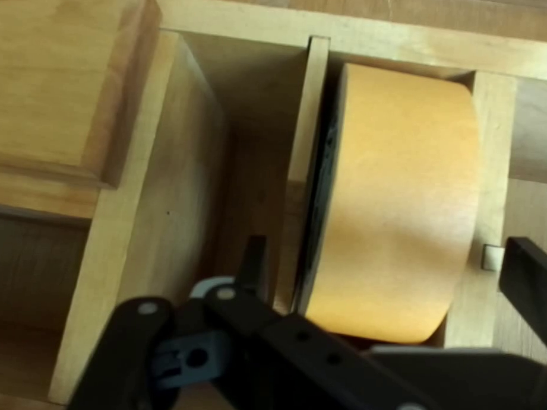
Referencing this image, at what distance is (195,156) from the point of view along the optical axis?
0.765ft

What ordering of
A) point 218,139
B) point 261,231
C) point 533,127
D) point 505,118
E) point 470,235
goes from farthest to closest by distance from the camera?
1. point 261,231
2. point 218,139
3. point 533,127
4. point 505,118
5. point 470,235

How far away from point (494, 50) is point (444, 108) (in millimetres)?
43

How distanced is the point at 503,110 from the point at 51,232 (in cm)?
30.5

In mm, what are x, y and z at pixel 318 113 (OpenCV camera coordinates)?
(19, -39, 184)

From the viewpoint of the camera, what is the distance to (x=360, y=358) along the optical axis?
83mm

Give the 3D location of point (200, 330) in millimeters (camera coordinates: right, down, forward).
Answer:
(-18, 32, 113)

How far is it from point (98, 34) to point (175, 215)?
0.09 meters

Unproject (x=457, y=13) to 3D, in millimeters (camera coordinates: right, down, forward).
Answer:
(144, -150, 334)

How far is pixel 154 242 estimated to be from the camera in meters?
0.20

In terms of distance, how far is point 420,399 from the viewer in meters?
0.07

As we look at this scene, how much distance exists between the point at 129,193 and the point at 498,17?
0.31 meters

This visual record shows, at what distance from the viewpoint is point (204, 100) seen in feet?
0.76

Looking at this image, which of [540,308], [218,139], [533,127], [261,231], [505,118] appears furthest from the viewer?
[261,231]

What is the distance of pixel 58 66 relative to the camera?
17.2 cm

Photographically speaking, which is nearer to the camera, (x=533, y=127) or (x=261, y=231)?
(x=533, y=127)

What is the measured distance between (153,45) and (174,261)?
104mm

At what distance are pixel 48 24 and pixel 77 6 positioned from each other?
0.042 ft

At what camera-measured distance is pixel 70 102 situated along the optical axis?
0.17 meters

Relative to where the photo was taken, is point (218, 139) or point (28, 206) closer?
point (28, 206)

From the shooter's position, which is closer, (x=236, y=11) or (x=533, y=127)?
(x=236, y=11)

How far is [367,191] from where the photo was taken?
0.15 metres

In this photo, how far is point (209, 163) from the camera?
25.8cm
